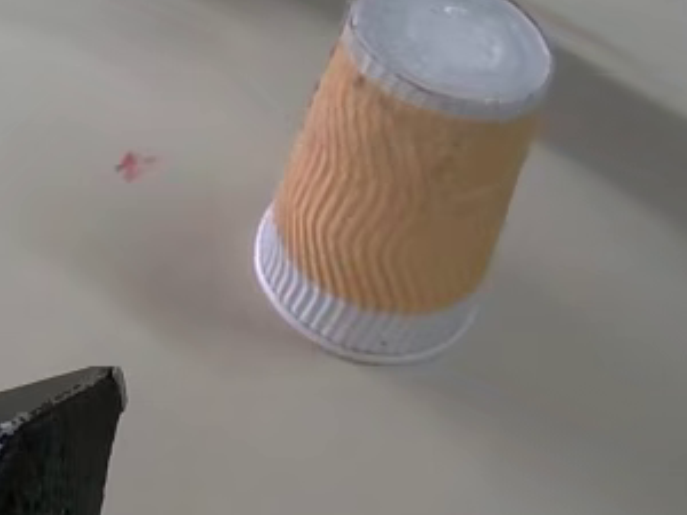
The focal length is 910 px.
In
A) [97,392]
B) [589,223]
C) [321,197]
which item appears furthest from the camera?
[589,223]

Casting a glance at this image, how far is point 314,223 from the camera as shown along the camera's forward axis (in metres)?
0.242

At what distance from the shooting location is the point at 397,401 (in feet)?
0.826

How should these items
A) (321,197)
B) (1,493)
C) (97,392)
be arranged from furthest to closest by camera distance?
(321,197), (97,392), (1,493)

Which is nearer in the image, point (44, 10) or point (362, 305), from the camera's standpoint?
point (362, 305)

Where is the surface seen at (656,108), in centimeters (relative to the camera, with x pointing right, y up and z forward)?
(13.1, 6.2, 38.4)

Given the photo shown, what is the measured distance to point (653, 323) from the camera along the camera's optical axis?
0.296 m

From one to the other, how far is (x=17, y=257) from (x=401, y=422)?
116 millimetres

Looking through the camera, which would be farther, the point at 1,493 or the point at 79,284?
the point at 79,284

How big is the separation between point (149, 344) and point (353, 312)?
56 millimetres

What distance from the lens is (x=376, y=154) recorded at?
222 mm

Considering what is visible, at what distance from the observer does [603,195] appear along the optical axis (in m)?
0.334

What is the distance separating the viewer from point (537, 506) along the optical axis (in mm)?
239

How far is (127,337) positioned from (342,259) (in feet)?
0.203

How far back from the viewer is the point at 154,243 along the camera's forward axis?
26.8cm

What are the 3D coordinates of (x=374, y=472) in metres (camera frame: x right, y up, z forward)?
(0.008, -0.057, 0.235)

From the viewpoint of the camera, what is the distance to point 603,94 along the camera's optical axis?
380 millimetres

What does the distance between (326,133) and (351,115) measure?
0.040 ft

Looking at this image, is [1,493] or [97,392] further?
[97,392]

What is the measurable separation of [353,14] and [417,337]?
0.305 ft

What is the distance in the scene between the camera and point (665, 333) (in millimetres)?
294

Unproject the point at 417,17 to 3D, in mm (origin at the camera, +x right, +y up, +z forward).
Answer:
(18, 58, 226)
